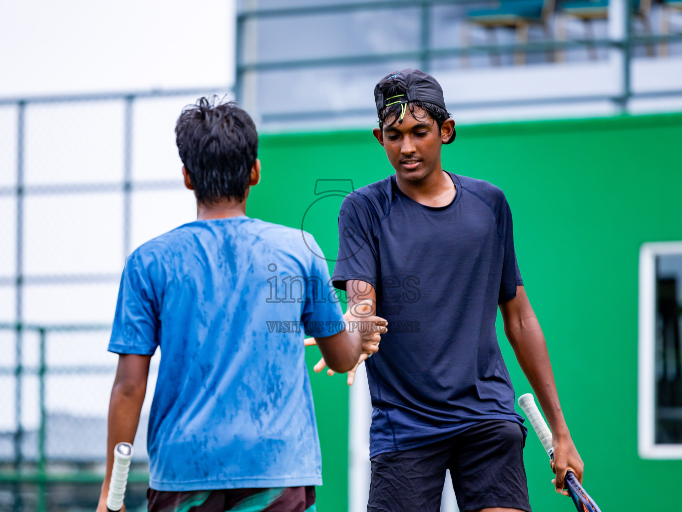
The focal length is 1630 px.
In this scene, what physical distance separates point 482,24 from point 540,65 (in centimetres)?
231

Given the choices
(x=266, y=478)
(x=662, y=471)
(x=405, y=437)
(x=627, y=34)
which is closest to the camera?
(x=266, y=478)

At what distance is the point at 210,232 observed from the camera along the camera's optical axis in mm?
4489

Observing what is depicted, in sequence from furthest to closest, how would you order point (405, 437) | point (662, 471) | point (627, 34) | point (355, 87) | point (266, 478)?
point (355, 87) → point (627, 34) → point (662, 471) → point (405, 437) → point (266, 478)

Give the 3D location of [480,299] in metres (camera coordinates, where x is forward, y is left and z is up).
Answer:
(5.41, -0.46, -0.14)

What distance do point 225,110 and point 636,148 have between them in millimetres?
6946

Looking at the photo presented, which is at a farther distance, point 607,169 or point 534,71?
point 534,71

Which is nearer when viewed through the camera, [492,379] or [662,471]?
[492,379]

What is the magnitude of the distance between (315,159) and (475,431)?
7.08 meters

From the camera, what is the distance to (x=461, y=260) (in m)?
5.41

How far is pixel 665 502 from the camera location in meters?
10.6

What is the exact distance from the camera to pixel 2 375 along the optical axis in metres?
16.0

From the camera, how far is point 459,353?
17.3 feet

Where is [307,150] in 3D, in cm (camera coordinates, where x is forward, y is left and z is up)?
(1223, 25, 79)

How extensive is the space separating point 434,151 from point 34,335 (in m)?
10.9

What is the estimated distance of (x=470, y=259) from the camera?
543 cm

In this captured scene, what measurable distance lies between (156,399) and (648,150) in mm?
7424

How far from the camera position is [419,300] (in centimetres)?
534

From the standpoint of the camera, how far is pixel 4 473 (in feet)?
51.0

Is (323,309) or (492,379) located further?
(492,379)

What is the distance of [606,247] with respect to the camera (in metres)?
11.1

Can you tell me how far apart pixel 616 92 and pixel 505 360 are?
2900 mm

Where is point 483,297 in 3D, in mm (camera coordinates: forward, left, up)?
(5421, -472, -138)
